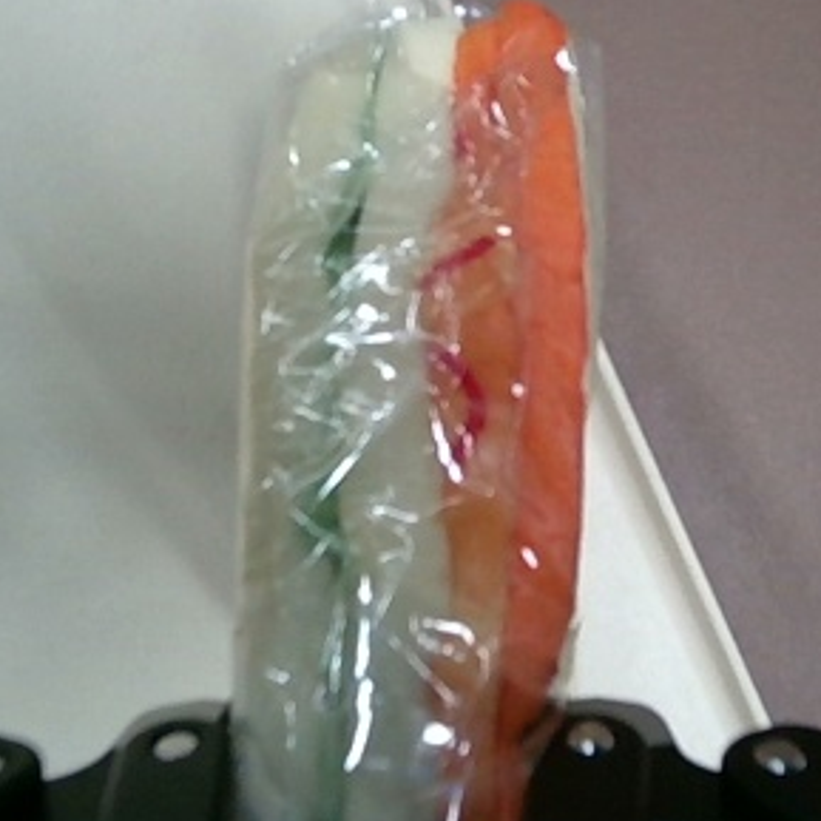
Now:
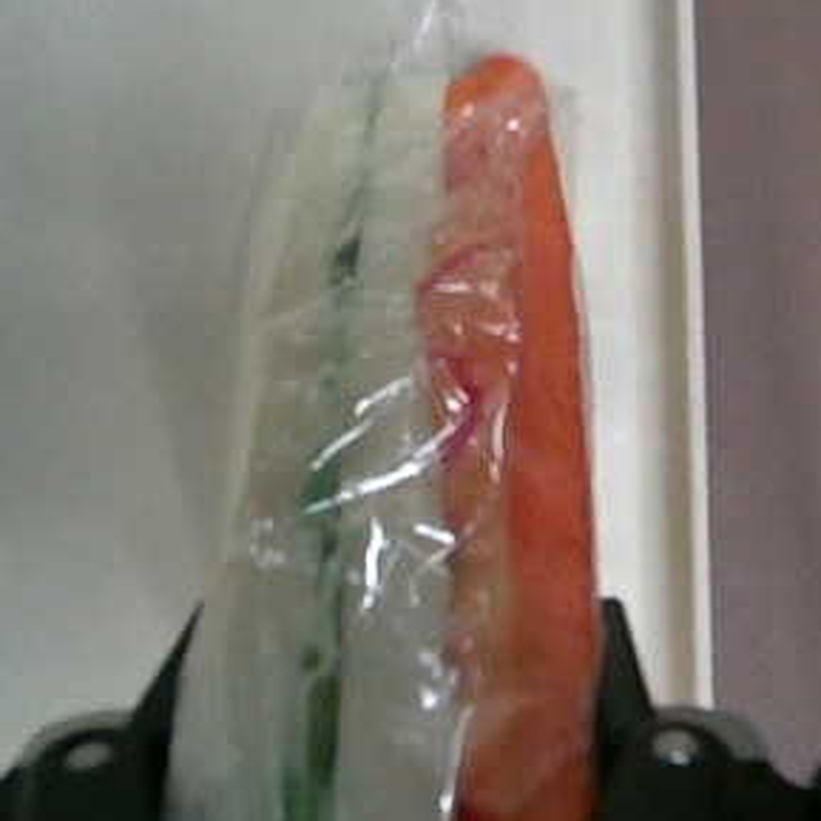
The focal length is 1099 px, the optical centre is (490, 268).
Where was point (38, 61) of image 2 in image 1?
[8, 234]
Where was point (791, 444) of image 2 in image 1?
[666, 289]
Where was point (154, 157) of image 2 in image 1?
[116, 268]
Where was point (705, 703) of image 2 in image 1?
[675, 502]
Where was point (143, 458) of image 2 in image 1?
[194, 483]
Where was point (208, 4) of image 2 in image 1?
[110, 144]
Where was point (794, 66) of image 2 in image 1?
[557, 9]
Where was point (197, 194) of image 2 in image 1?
[157, 282]
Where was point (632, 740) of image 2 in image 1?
on the gripper
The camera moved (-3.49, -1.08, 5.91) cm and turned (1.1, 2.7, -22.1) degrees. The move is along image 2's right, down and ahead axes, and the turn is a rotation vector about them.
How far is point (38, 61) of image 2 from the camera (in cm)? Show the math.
In image 1: (8, 234)
Lens distortion: small
Without the rotation = (8, 234) rotated by (-1.1, -2.7, 22.1) degrees = (-7, 62)
Disparity in x = -7 - 38 = -45 px
Pixels from centre = -7 - 490 = -497 px
Depth = (focal length · move right - pixels from centre · move ahead) / disparity = (1099 · (-3.49) - (-497) · 5.91) / (-45) = (-3835.51 - (-2937.27)) / (-45) = -898.24 / (-45) = 20.0 cm
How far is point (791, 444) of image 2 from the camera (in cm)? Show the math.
In image 1: (666, 289)
Lens distortion: small
Without the rotation = (666, 289) rotated by (-1.1, -2.7, 22.1) degrees = (590, 364)
Disparity in x = 590 - 791 = -201 px
Pixels from centre = 590 - 490 = 100 px
Depth = (focal length · move right - pixels from centre · move ahead) / disparity = (1099 · (-3.49) - 100 · 5.91) / (-201) = (-3835.51 - 591) / (-201) = -4426.51 / (-201) = 22.0 cm
